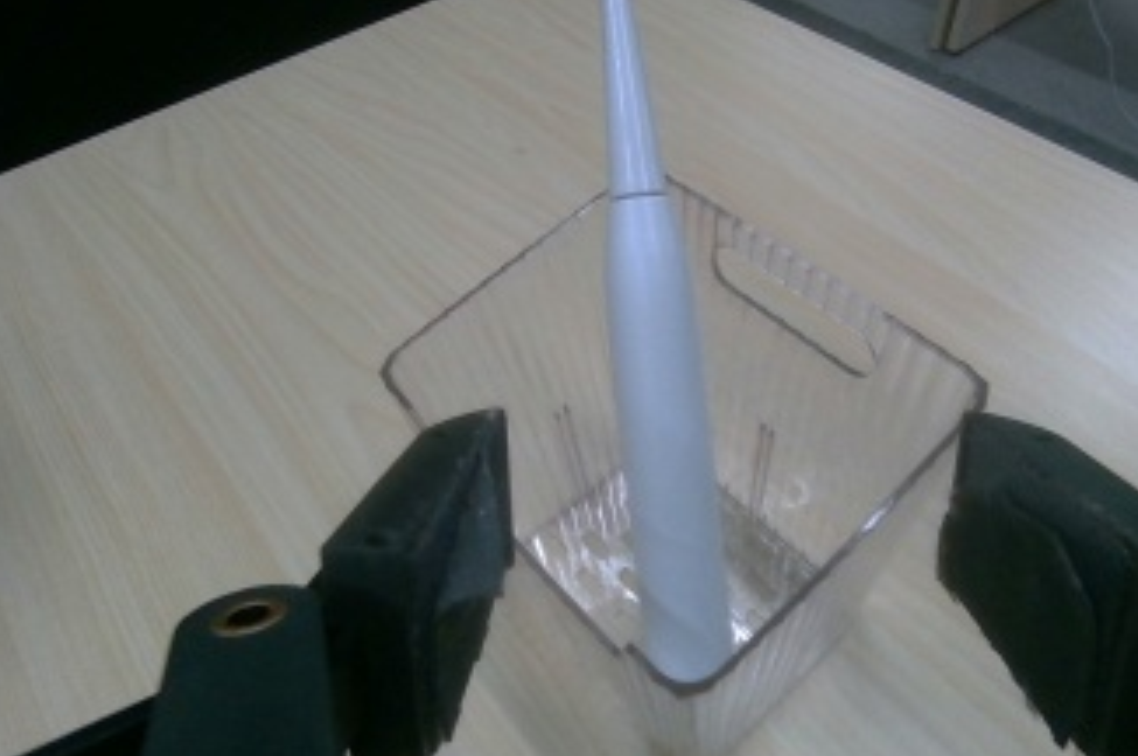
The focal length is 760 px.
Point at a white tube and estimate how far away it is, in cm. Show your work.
Pixel: (649, 278)
Opposite edges: (609, 340), (696, 331)
Size in pixels = sqrt((696 - 609)^2 + (340 - 331)^2) = 87 px
Actual size: about 2.2 cm
Distance from the camera = focal length * actual size / size in pixels = 760 * 2.2 / 87 = 19.2 cm
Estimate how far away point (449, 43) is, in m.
0.473
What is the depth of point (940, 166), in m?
0.385
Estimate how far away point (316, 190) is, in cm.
39.3
